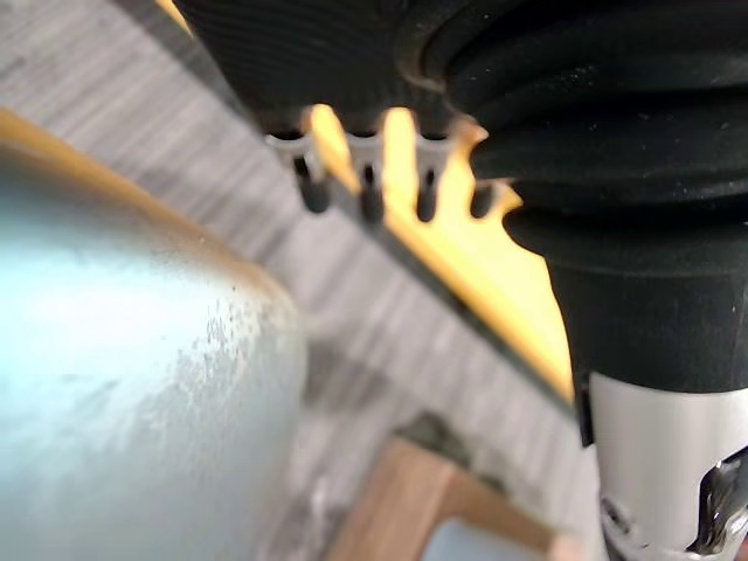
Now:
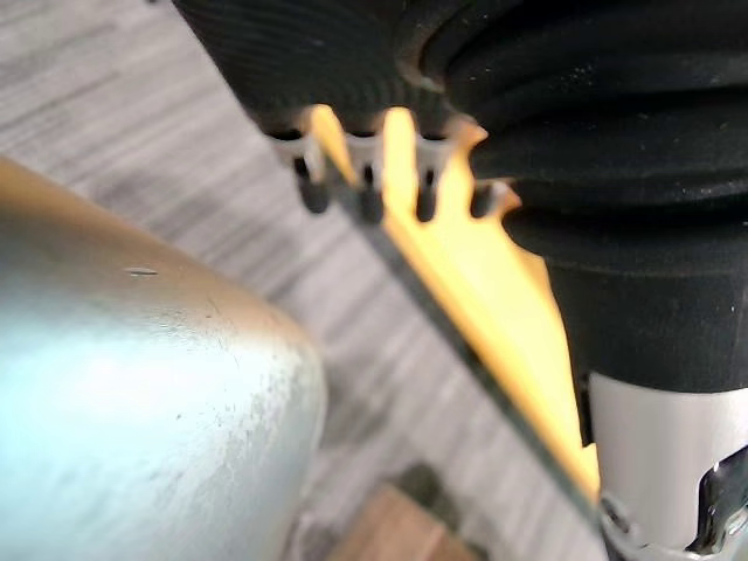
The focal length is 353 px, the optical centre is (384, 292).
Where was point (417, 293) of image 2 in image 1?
[398, 250]
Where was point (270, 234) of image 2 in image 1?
[233, 211]
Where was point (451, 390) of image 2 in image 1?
[445, 341]
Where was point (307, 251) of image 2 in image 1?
[276, 224]
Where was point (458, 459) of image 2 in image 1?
[461, 403]
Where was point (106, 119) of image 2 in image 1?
[29, 114]
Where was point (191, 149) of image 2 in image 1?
[127, 131]
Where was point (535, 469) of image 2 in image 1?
[537, 399]
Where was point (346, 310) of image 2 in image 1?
[327, 277]
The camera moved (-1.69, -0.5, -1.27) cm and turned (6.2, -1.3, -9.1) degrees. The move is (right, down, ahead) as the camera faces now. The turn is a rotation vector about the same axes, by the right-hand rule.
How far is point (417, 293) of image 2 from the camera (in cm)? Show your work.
Match in image 1: (398, 250)
Lens distortion: small
Corrected for the turn = (398, 250) rotated by (-6.2, 1.3, 9.1) degrees = (409, 292)
Parallax in x = 409 - 417 = -8 px, too small to triangulate
Depth ≈ 70.0 cm
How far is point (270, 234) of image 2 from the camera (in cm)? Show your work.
Match in image 1: (233, 211)
Lens distortion: small
Corrected for the turn = (233, 211) rotated by (-6.2, 1.3, 9.1) degrees = (257, 229)
Parallax in x = 257 - 270 = -13 px
Pixels from centre = 257 - 384 = -127 px
Depth = (focal length × move right - pixels from centre × move ahead) / parallax = (353 × (-1.69) - (-127) × (-1.27)) / (-13) = (-596.57 - 161.29) / (-13) = -757.86 / (-13) = 58.3 cm
